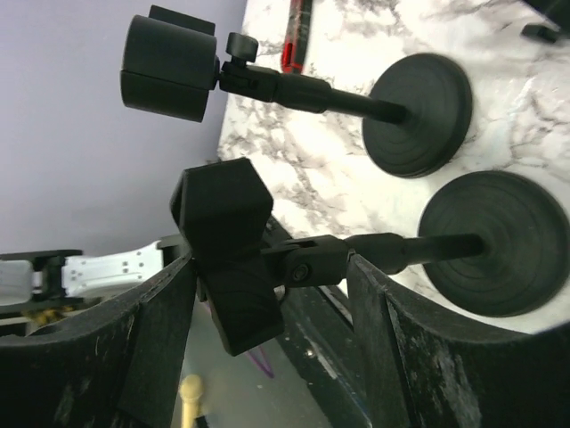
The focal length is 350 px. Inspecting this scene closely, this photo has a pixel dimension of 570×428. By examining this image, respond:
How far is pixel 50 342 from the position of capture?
0.059m

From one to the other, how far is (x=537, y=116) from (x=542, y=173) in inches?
1.55

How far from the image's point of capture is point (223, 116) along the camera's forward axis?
732mm

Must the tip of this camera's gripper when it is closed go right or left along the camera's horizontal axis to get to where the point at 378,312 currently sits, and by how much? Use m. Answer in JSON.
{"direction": "right", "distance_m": 0.031}

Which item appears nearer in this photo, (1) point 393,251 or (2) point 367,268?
(2) point 367,268

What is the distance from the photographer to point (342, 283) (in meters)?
0.404

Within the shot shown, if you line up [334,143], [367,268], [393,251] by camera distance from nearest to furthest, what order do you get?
[367,268]
[393,251]
[334,143]

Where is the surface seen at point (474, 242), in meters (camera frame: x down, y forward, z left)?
(0.019, 0.248, -0.133)

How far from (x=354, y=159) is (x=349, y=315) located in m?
0.176

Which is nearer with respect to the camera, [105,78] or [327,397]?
[327,397]

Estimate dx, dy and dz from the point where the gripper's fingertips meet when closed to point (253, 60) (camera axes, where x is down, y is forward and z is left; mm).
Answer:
(-115, 64, 15)

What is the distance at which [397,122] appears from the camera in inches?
12.11

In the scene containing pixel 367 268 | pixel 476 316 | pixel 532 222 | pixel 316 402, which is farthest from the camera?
pixel 316 402

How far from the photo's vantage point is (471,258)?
0.263 metres

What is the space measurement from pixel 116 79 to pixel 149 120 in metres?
0.089

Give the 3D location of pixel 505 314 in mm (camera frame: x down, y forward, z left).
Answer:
(71, 249, -157)

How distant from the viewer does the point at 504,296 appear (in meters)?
0.247

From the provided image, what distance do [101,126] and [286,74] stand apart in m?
0.525

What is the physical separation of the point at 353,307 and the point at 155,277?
0.239 ft

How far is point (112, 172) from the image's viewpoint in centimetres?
68.1

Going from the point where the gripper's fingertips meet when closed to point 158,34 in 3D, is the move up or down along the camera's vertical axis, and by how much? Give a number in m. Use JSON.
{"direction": "up", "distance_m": 0.101}

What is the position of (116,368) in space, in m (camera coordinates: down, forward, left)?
(0.033, 0.076, 0.037)

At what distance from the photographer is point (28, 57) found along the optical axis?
537 mm

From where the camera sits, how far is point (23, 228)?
2.147 ft

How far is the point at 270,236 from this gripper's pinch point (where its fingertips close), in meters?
0.395

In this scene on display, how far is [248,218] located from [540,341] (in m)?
0.104

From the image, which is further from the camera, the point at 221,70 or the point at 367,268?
the point at 221,70
